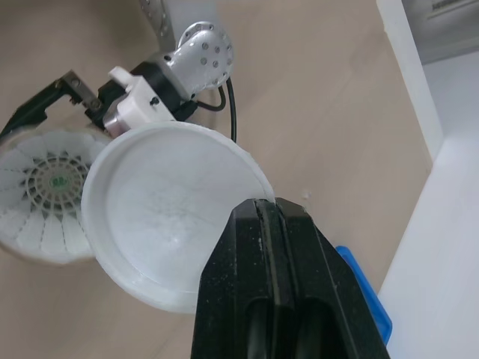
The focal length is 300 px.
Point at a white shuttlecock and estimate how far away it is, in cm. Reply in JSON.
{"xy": [43, 164], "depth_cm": 16.6}
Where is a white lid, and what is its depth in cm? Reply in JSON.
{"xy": [165, 186], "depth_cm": 11.0}
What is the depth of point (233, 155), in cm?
9.9
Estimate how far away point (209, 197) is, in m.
0.110
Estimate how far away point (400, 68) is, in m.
0.619
